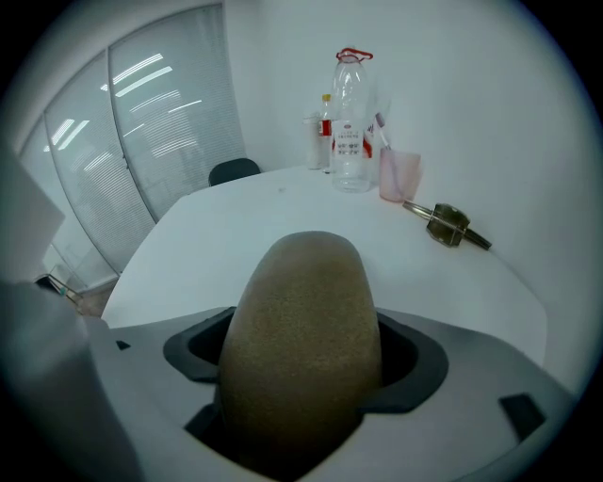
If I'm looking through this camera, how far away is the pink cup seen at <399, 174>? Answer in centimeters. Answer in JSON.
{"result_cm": 24.4}
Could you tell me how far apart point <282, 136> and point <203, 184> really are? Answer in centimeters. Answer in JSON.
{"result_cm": 84.8}
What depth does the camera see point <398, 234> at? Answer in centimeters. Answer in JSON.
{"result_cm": 19.0}
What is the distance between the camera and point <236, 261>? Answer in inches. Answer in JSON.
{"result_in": 7.0}
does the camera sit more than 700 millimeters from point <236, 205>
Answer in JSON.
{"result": false}
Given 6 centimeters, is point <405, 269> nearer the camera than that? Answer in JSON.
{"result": false}
